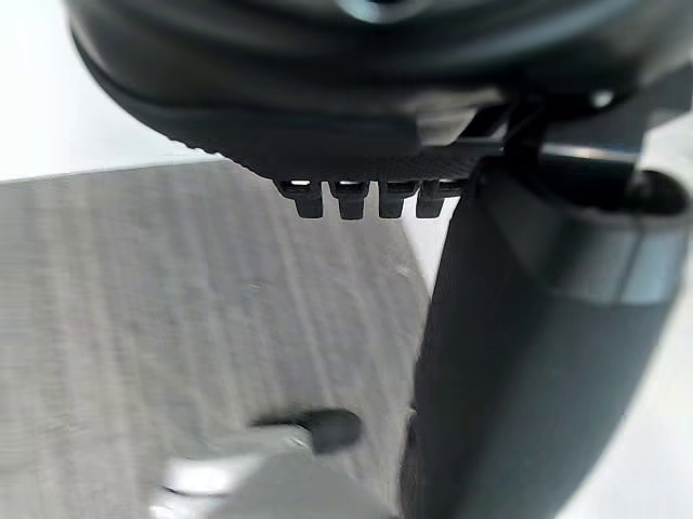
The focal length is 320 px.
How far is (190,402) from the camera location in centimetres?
50.3

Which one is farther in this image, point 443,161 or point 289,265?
point 289,265

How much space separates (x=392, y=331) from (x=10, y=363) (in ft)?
1.960

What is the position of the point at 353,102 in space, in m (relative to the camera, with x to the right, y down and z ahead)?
(-0.001, -0.024, 0.045)

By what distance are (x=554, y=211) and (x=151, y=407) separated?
0.605 meters

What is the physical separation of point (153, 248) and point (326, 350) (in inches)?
13.85

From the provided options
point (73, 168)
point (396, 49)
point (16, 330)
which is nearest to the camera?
point (396, 49)

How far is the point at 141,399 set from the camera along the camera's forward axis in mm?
488

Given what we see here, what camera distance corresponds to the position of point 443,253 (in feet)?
0.197

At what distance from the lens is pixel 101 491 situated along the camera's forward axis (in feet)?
1.452

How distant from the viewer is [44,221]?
1.716 ft

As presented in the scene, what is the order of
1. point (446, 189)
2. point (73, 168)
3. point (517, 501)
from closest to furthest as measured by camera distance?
point (517, 501) → point (446, 189) → point (73, 168)

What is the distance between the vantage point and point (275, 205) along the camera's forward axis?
63.9cm

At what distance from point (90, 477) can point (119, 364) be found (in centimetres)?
15.5

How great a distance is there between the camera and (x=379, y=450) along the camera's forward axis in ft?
1.822

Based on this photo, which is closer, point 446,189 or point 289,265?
point 446,189

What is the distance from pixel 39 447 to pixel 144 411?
13.8 cm

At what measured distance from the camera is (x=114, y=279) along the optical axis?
1.727 feet

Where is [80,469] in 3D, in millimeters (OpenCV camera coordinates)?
(-400, 273, 443)

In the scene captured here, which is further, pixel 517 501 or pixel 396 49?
pixel 517 501

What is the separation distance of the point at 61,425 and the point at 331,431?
0.393 m

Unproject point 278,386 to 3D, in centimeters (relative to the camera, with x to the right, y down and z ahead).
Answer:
(-14.3, 18.7, 54.3)

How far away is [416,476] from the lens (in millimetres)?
77
